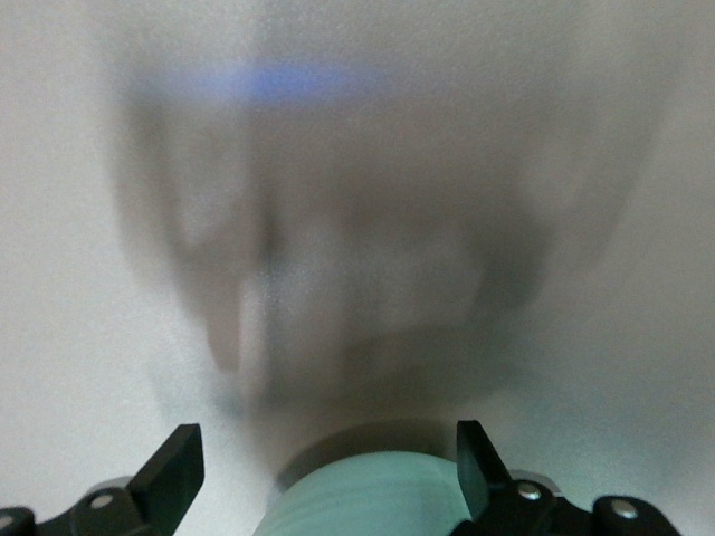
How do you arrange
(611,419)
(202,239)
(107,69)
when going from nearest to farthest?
(107,69) < (202,239) < (611,419)

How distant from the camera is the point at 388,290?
15.5 centimetres

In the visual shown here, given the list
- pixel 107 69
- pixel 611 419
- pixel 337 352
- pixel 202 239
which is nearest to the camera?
pixel 107 69

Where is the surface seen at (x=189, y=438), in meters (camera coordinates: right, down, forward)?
(-0.055, 0.054, 0.138)

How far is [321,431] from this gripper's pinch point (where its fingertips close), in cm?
3.0

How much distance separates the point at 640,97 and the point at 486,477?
0.385 feet

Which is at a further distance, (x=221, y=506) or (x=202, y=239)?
(x=221, y=506)

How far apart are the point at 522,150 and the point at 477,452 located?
92mm

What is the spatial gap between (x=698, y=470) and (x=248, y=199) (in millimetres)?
260

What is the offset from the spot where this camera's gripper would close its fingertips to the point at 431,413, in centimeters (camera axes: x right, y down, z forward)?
(4.2, 0.3, 2.5)

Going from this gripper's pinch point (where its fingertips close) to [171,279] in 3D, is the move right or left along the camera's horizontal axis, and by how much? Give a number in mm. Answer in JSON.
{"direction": "left", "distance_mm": 54}

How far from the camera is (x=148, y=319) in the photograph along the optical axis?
0.155 meters

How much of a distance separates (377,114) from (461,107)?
0.025 m

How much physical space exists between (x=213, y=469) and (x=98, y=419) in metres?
0.055

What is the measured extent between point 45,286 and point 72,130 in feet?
0.188

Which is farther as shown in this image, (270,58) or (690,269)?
(690,269)

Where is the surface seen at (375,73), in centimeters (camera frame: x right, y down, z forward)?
(0.4, -5.4, 11.8)

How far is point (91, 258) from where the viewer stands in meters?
0.141

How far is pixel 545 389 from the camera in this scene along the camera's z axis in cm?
18.6

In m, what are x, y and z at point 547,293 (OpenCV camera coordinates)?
(0.070, 0.009, 0.160)

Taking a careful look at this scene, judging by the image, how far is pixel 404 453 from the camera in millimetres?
182

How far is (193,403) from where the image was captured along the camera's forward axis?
0.581 ft

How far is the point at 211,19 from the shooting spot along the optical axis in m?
0.109

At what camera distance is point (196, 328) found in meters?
0.158

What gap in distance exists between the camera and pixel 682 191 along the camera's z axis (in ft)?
0.466

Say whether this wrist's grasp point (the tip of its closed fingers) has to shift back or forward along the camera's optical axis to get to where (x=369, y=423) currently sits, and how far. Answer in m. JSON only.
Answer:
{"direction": "forward", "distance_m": 0.026}

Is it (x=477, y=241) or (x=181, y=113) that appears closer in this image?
(x=181, y=113)
